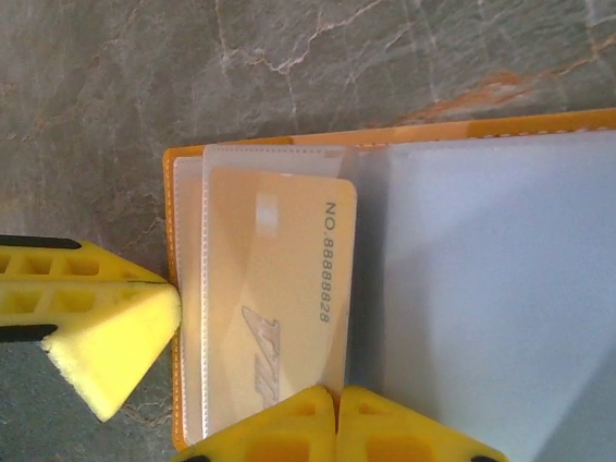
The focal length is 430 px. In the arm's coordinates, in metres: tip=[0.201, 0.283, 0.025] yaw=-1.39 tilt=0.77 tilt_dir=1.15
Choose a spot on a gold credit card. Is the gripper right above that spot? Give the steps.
Gold credit card: pixel (278, 230)
Spot straight below the gripper: (358, 400)
Gap right in the picture ≈ -0.014 m
Gap up in the picture ≈ 0.039 m
Picture right, in the arm's axes = (cos(yaw), sin(yaw)) = (cos(-1.39), sin(-1.39)) = (0.180, -0.984)
Picture up, in the arm's axes = (-sin(yaw), cos(yaw)) = (0.984, 0.180)
Move = gap right * picture right + gap up * picture up = -0.014 * (0.180, -0.984) + 0.039 * (0.984, 0.180) = (0.036, 0.021) m
New position = tip + move = (0.201, 0.283) + (0.036, 0.021) = (0.237, 0.304) m
Length of the move = sqrt(0.036^2 + 0.021^2) = 0.042 m
Lined up (within 0.02 m)? 0.042 >= 0.02, so no
